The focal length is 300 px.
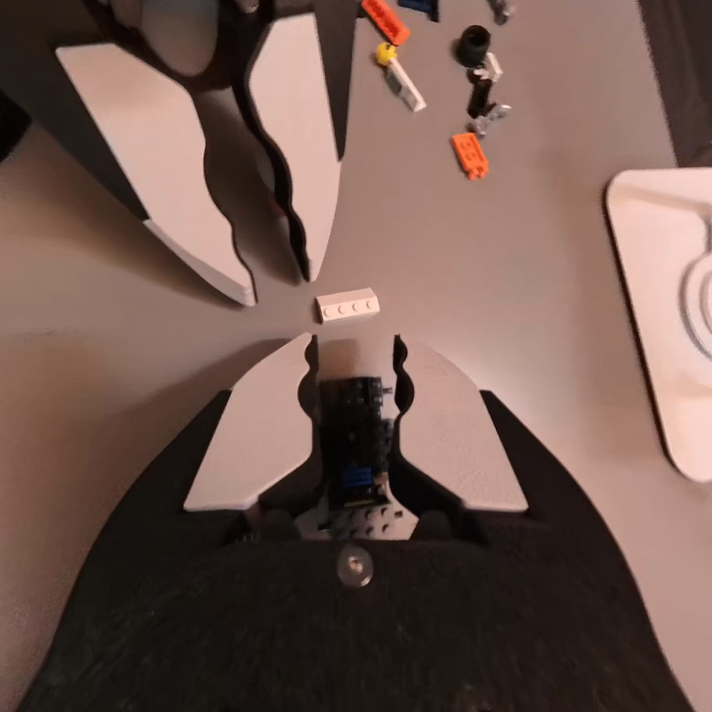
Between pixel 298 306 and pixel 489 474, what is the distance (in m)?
0.129

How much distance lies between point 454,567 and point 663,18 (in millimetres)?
459

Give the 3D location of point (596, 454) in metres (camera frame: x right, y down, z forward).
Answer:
(0.157, 0.065, 0.195)

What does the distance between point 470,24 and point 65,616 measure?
0.348 m

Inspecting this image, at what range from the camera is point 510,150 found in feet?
0.684

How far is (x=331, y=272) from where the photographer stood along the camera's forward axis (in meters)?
0.173

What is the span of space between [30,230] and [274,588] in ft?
0.653

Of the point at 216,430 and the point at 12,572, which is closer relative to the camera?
the point at 216,430

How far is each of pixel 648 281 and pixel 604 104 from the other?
143 millimetres

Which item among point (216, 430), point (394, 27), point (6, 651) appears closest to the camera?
point (216, 430)

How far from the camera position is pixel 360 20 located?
0.195m

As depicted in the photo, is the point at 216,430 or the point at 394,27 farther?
the point at 394,27

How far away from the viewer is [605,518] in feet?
0.629

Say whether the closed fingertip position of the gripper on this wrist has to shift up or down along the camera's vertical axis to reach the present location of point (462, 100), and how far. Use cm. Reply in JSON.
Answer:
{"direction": "up", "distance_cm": 16.7}

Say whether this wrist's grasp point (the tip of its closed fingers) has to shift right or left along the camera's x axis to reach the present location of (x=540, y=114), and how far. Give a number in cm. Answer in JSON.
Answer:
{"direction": "right", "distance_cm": 13.5}

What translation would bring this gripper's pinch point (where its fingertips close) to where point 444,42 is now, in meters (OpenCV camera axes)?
(0.061, -0.209, 0.063)

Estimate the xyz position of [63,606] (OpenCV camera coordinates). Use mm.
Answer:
(-128, 110, 131)

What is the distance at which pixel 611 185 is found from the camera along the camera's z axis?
8.60 inches

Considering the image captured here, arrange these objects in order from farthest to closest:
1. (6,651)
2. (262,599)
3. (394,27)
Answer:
1. (394,27)
2. (6,651)
3. (262,599)

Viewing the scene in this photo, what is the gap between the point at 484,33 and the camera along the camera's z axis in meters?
0.200

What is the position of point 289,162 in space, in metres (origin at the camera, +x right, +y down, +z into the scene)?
(-0.024, -0.071, 0.110)

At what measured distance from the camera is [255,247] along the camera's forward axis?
166 millimetres

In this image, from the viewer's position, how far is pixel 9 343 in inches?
5.41

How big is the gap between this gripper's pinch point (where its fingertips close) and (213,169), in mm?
125

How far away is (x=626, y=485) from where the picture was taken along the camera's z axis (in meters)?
0.197

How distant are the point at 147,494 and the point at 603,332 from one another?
0.264 metres

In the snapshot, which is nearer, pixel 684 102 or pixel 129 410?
pixel 129 410
